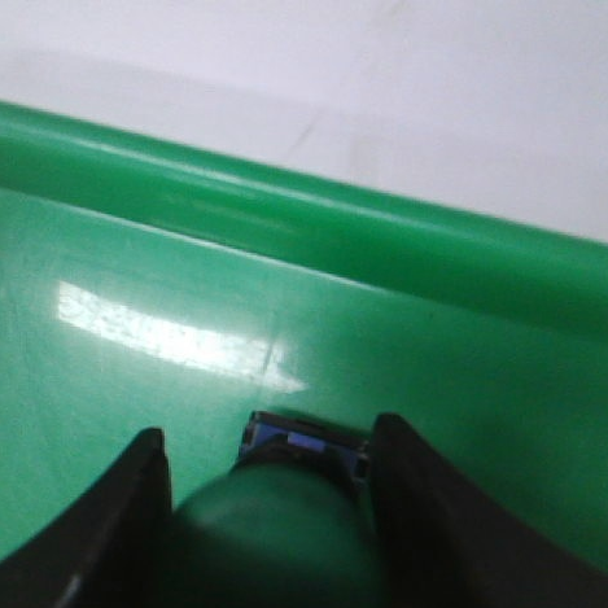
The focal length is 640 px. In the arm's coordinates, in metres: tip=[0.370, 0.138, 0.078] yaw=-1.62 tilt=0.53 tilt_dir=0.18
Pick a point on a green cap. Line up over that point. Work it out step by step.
Green cap: pixel (280, 546)
Where the gripper would land: (279, 471)
Error right in the image ~ 0.003 m
Error up in the image ~ -0.007 m
Image right, in the arm's axes = (cos(yaw), sin(yaw)) = (cos(-1.62), sin(-1.62)) = (-0.049, -0.999)
Image up, in the arm's axes = (-sin(yaw), cos(yaw)) = (0.999, -0.049)
Move = error right * image right + error up * image up = 0.003 * (-0.049, -0.999) + (-0.007) * (0.999, -0.049) = (-0.007, -0.003) m
New position = tip + move = (0.370, 0.138) + (-0.007, -0.003) = (0.363, 0.135) m
Distance to move = sqrt((-0.007)**2 + (-0.003)**2) = 0.008 m
Lined up to begin with (within 0.02 m)? 0.008 < 0.02, so yes
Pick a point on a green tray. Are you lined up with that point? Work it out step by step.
Green tray: pixel (87, 351)
Where the gripper would land: (279, 471)
Error right in the image ~ -0.063 m
Error up in the image ~ 0.028 m
Image right, in the arm's axes = (cos(yaw), sin(yaw)) = (cos(-1.62), sin(-1.62)) = (-0.049, -0.999)
Image up, in the arm's axes = (-sin(yaw), cos(yaw)) = (0.999, -0.049)
Move = error right * image right + error up * image up = -0.063 * (-0.049, -0.999) + 0.028 * (0.999, -0.049) = (0.031, 0.062) m
New position = tip + move = (0.370, 0.138) + (0.031, 0.062) = (0.401, 0.200) m
Distance to move = sqrt(0.031**2 + 0.062**2) = 0.069 m
Lined up (within 0.02 m)? 0.069 >= 0.02, so no
